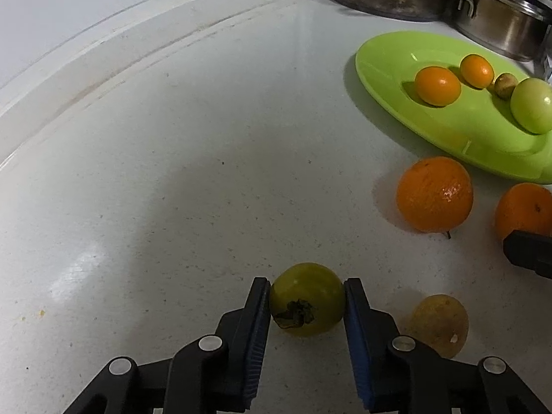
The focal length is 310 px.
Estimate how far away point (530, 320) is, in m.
0.12
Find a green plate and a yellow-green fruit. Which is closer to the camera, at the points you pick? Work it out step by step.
Green plate: at (479, 130), depth: about 20.6 cm
Yellow-green fruit: at (308, 298), depth: about 10.1 cm
Comparison: 10.1 < 20.6
Answer: yellow-green fruit
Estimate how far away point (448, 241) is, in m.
0.15
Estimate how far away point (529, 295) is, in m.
0.13
